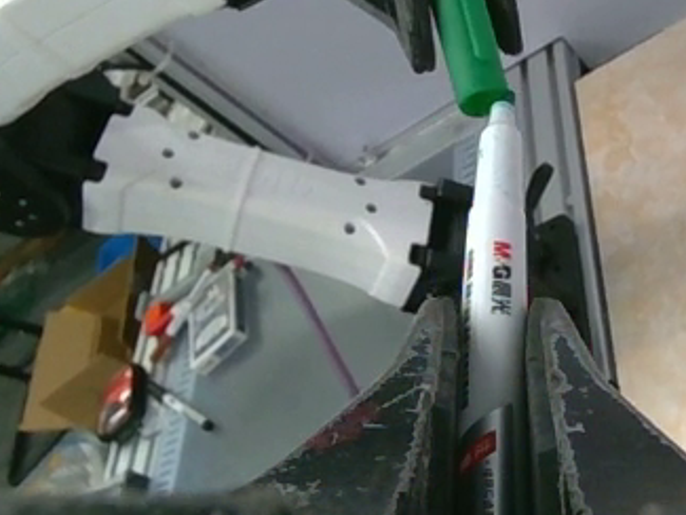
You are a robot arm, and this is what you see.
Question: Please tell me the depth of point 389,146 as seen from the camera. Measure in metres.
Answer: 0.934

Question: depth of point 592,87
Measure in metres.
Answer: 0.756

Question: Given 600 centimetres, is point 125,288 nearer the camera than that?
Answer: yep

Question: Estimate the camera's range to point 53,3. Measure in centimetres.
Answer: 42.5

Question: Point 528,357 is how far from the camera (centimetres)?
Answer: 11.1

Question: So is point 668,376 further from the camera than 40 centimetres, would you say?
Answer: yep

